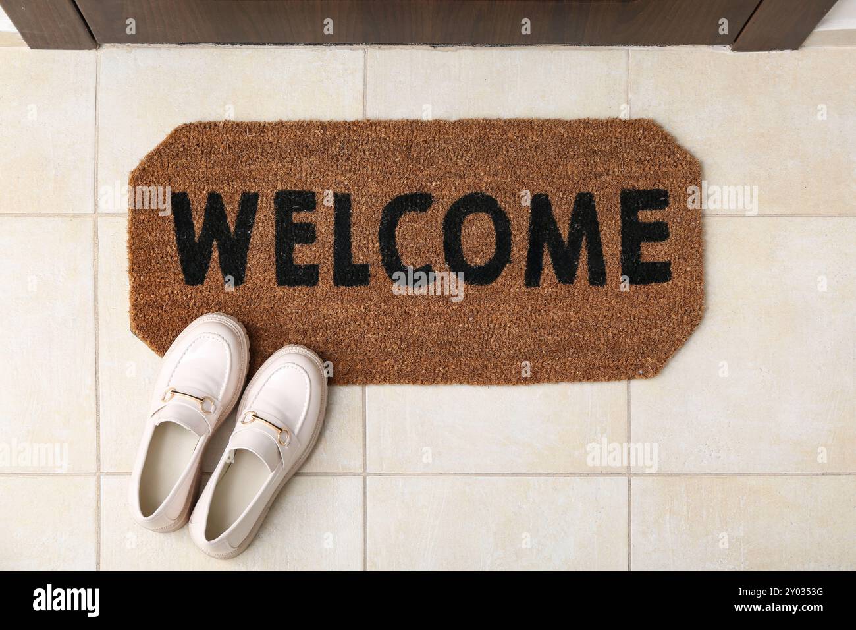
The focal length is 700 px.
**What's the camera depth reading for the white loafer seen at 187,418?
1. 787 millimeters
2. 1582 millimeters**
1. 787 millimeters

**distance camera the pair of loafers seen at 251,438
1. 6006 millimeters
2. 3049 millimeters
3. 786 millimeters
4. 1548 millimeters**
3. 786 millimeters

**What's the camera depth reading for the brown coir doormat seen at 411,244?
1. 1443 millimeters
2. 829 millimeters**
2. 829 millimeters

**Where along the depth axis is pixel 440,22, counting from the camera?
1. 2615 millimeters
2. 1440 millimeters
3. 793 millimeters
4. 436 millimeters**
3. 793 millimeters

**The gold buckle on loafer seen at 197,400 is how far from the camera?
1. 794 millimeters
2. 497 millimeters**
1. 794 millimeters

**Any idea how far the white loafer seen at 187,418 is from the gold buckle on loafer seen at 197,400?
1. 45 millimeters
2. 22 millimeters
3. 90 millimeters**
2. 22 millimeters

